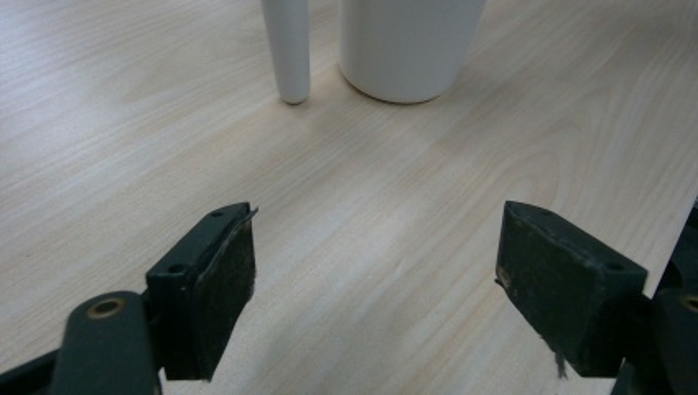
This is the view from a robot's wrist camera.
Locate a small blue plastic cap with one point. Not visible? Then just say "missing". missing
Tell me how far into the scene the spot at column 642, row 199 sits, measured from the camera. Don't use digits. Seven inches
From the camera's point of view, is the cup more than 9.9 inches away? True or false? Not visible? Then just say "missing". False
